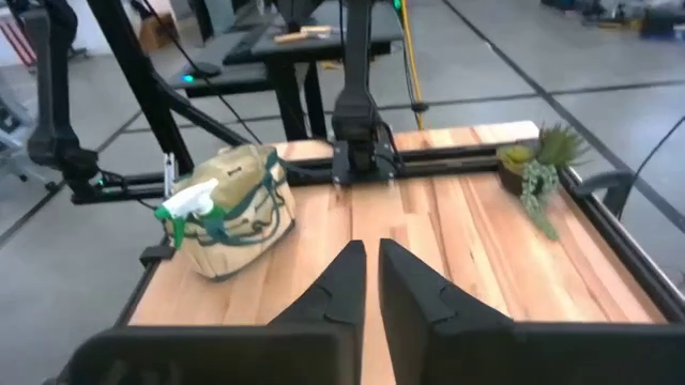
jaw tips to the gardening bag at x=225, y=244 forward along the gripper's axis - 33.4 cm
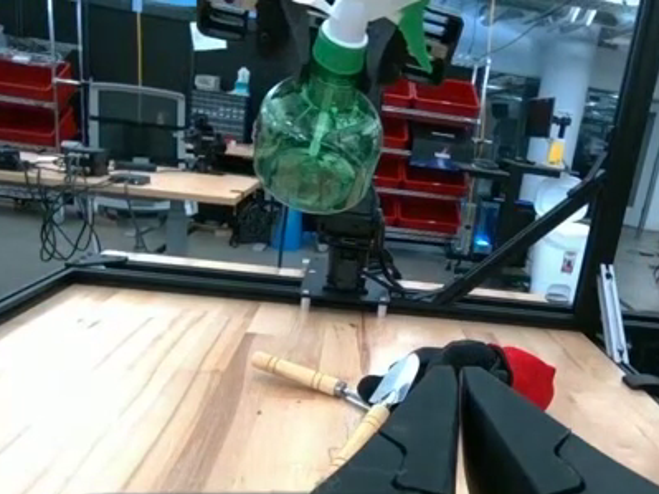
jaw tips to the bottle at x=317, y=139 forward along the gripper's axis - 25.8 cm
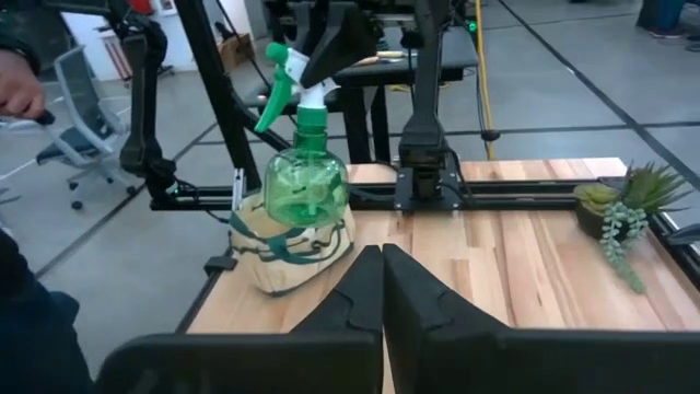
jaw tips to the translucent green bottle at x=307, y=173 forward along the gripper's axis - 24.0 cm
